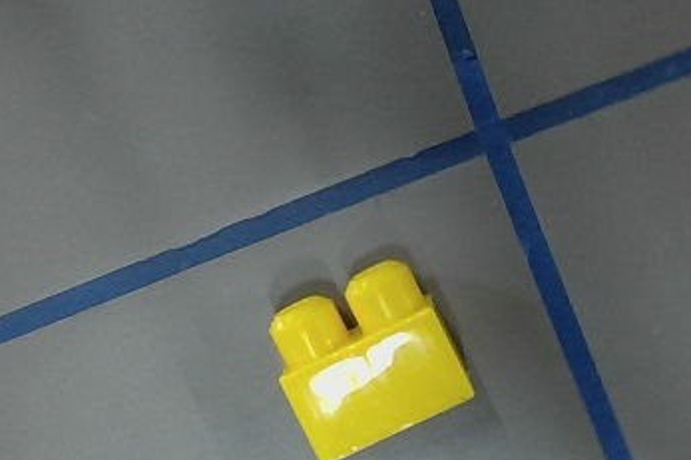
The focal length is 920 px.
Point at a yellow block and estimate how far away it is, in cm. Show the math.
Location: (363, 383)
Edges: (286, 397), (441, 323)
Size in pixels = sqrt((441 - 286)^2 + (397 - 323)^2) = 172 px
Physical size: about 6.2 cm
Distance from the camera = focal length * physical size / size in pixels = 920 * 6.2 / 172 = 33.2 cm
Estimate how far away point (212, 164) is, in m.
0.357
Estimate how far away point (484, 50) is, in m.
0.355
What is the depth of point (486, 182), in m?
0.361
